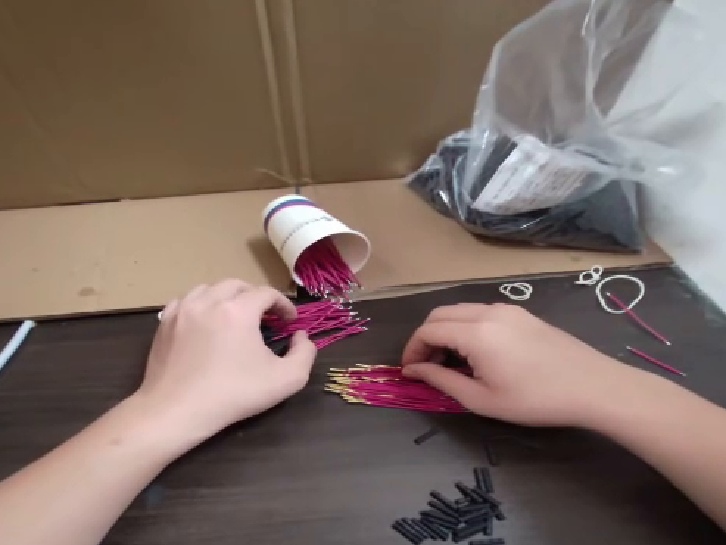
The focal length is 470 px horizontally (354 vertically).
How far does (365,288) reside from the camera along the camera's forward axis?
42.5cm

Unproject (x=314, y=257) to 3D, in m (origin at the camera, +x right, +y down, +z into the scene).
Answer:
(-0.043, -0.015, 0.427)

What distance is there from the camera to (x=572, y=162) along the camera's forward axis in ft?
1.184

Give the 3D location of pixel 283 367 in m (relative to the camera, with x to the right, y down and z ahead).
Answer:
(-0.053, 0.081, 0.299)

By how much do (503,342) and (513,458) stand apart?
113mm

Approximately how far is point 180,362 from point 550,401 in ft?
0.718

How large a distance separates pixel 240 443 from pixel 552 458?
21.7 cm

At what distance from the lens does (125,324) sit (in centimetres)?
39.8

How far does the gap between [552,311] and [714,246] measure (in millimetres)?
138

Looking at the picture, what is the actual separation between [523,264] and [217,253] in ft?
0.939

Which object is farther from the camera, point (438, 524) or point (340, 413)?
point (340, 413)

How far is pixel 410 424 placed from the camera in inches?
12.32

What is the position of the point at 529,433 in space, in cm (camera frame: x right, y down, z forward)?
(11.8, 14.6, 30.8)

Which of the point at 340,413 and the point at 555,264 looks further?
the point at 555,264

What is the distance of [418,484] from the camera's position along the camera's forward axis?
270mm

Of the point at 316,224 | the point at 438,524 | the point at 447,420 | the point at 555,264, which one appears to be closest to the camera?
the point at 438,524

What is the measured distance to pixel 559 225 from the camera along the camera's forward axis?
442mm

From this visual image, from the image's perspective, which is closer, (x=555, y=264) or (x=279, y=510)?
(x=279, y=510)

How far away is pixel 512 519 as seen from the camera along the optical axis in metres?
0.251

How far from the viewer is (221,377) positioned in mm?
259

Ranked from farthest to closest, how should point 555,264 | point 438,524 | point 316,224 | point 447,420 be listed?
point 555,264, point 316,224, point 447,420, point 438,524

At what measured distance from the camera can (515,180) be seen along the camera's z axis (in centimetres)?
40.4

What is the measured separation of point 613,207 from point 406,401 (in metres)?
0.282
